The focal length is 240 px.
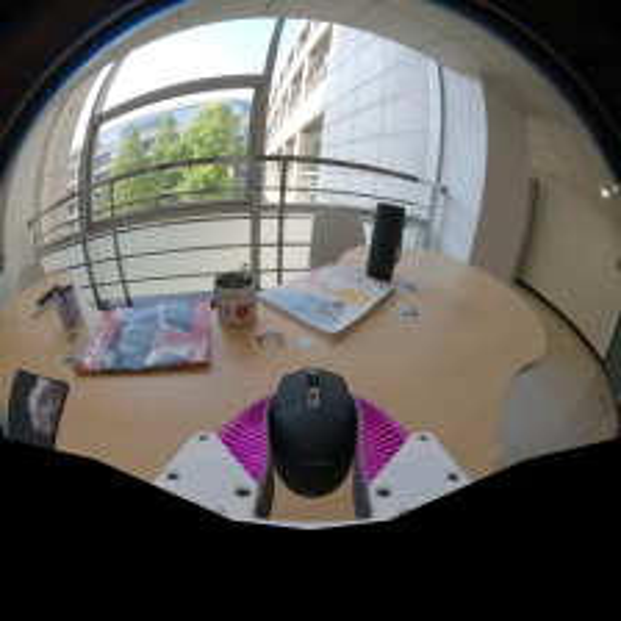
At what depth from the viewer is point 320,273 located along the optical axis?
0.638 meters

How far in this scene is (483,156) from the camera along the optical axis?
1.193 m

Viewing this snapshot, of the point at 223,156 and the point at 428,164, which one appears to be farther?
the point at 428,164

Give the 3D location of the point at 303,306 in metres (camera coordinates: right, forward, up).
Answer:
(-0.015, 0.485, 0.007)

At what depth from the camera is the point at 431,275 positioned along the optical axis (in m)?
0.749

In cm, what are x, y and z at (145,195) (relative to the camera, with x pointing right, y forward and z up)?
(-118.3, 127.9, 81.8)

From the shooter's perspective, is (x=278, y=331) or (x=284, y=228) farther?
(x=284, y=228)

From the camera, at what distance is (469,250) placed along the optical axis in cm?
158.2

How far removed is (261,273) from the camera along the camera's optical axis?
181.4 cm

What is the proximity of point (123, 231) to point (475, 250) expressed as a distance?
2.758 meters

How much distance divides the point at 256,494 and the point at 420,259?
991mm

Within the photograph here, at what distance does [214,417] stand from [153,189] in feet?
5.679

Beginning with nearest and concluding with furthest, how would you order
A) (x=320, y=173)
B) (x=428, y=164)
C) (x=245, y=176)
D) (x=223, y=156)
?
(x=223, y=156), (x=245, y=176), (x=320, y=173), (x=428, y=164)

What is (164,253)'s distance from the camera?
1542 mm

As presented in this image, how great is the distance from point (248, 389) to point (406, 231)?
2.251m

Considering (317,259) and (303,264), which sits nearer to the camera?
(317,259)

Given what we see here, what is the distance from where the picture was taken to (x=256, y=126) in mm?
1272

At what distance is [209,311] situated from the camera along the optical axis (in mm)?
447

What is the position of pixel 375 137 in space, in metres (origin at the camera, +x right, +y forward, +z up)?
(0.837, 2.464, 2.231)

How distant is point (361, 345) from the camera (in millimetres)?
410

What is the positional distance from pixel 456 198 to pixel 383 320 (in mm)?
1821

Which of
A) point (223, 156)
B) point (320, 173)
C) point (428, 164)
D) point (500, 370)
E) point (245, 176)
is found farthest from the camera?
point (428, 164)
